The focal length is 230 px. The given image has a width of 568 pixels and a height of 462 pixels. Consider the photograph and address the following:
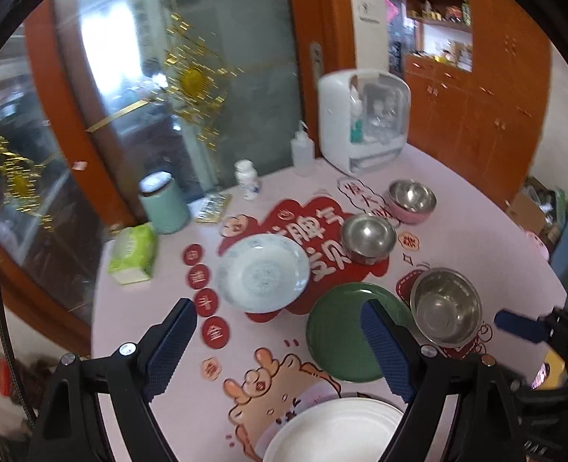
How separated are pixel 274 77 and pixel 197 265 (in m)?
0.536

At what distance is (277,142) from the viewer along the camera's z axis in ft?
2.282

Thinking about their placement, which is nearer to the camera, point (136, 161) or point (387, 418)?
point (387, 418)

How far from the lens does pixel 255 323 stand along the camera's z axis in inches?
15.08

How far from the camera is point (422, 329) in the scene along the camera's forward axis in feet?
0.959

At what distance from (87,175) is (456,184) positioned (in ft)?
3.576

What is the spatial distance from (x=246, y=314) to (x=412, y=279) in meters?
0.326

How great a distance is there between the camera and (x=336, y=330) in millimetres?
353

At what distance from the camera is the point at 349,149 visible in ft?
1.874

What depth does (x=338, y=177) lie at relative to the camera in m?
0.659

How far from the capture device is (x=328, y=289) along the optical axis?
1.368 ft

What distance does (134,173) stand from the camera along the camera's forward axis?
54.7 cm

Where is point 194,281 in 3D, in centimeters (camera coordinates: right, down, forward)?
(-18.9, 10.4, 45.8)

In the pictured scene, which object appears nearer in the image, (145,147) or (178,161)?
(145,147)

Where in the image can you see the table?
(479,224)

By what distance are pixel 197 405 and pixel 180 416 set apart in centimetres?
4.0

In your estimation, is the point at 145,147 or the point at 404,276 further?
the point at 145,147

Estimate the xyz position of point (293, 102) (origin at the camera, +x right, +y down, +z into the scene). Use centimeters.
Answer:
(3.1, -38.7, 62.8)
